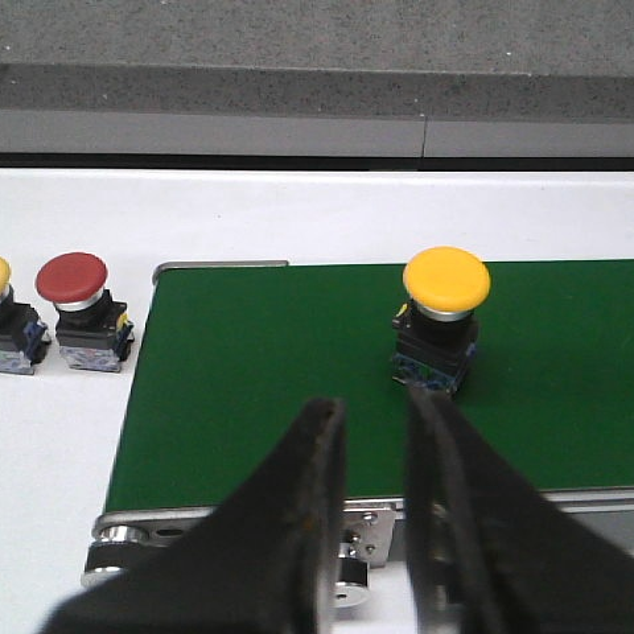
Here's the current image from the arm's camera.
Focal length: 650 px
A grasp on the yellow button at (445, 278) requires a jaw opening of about four centimetres.
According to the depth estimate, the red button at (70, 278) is thirty-seven centimetres from the camera.
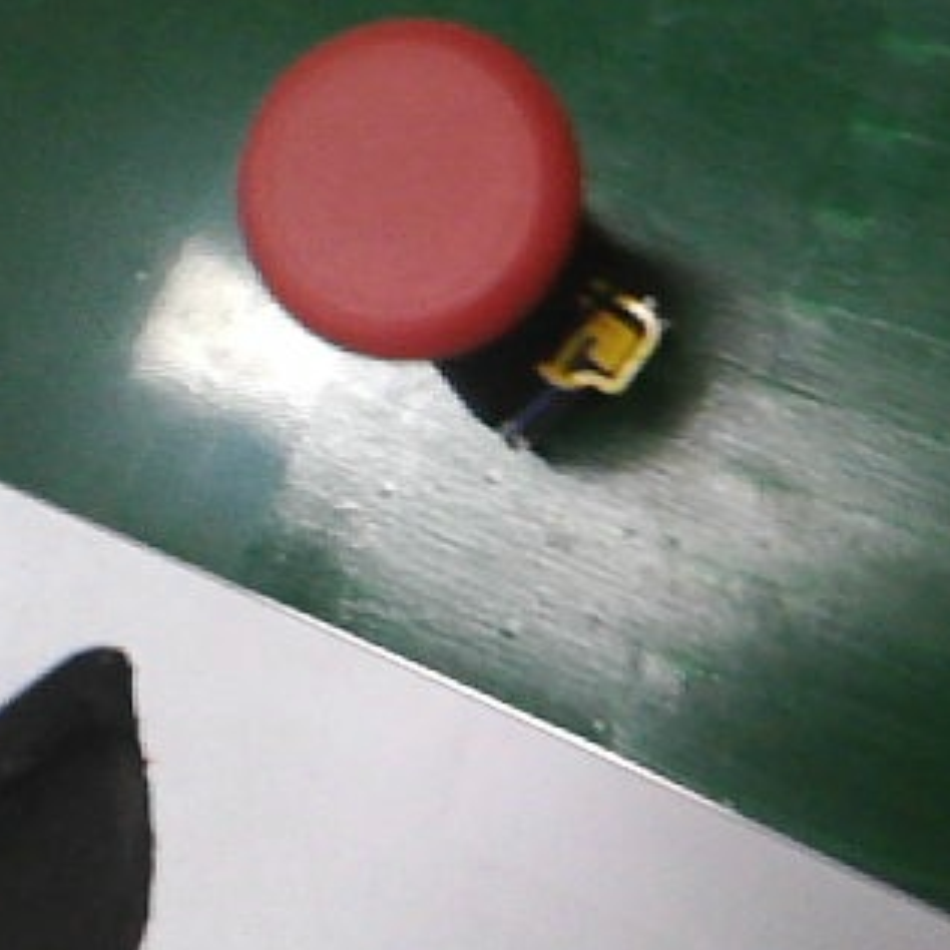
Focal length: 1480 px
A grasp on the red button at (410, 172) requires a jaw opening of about four centimetres.
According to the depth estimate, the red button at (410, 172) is sixteen centimetres from the camera.
